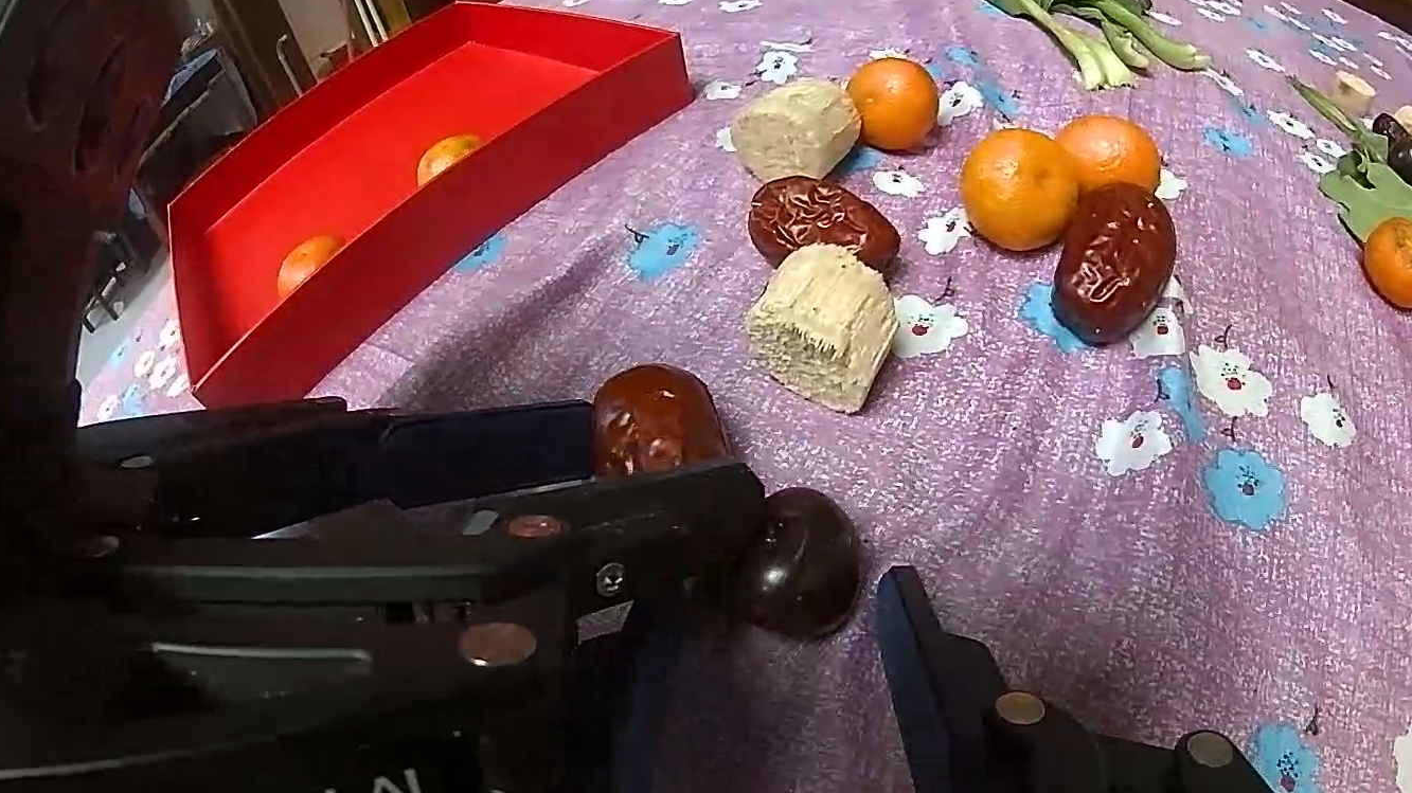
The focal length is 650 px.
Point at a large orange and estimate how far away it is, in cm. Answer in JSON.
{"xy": [1017, 178], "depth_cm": 16.1}
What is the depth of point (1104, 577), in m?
0.121
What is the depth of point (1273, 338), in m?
0.150
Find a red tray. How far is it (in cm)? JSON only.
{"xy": [240, 349], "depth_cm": 16.1}
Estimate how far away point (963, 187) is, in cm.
17.6
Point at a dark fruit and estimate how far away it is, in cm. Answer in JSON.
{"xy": [799, 570], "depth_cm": 11.2}
